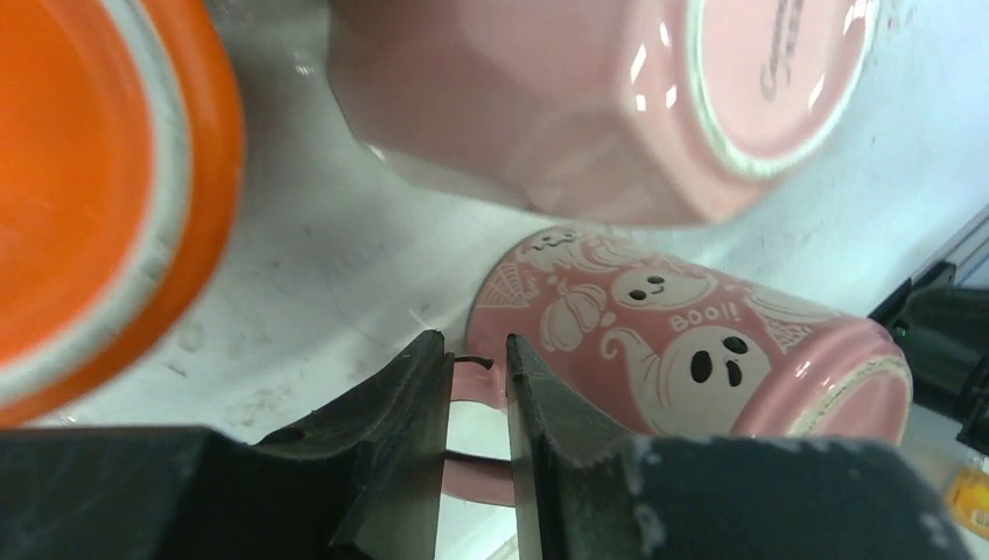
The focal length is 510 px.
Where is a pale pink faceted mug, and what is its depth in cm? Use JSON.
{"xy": [702, 355], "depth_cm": 12.6}
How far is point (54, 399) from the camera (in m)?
0.065
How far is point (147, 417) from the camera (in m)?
0.152
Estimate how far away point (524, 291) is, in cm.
18.1
